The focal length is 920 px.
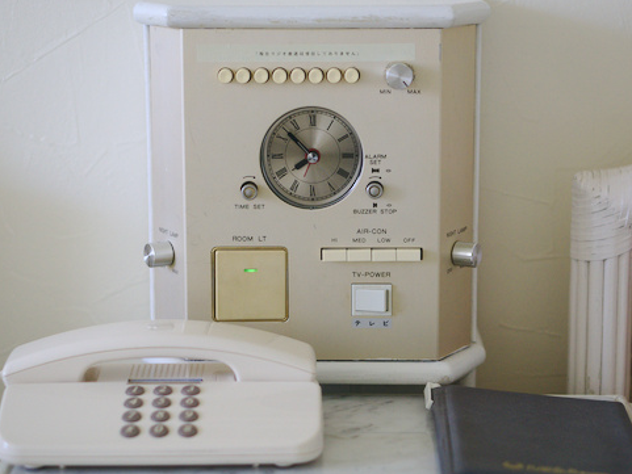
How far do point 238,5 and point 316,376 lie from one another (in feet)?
1.41

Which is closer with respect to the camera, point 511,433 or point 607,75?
point 511,433

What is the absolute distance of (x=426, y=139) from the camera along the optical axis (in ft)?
3.48

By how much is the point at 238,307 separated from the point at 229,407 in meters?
0.20

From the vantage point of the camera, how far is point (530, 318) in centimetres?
130

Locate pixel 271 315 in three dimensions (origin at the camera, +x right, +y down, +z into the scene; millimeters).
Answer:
(-53, 94, 1094)

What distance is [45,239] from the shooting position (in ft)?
4.17

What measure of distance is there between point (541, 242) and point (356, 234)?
327 mm

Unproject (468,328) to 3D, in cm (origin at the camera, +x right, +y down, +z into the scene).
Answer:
(19, 12, 117)

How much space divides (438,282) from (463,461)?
0.28 m

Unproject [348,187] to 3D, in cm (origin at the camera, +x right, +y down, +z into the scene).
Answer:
(4, -6, 108)

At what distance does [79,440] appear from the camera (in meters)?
0.87

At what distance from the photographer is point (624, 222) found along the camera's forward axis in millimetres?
1101

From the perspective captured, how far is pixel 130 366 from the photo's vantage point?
1012mm

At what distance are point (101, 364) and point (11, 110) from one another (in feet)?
1.36

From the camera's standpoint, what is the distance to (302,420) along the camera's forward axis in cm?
90

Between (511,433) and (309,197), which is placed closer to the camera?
(511,433)

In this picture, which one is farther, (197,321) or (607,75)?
(607,75)

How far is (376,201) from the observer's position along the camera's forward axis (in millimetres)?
1073

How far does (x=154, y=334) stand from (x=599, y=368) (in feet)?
1.83

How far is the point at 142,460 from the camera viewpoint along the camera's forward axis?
87 cm
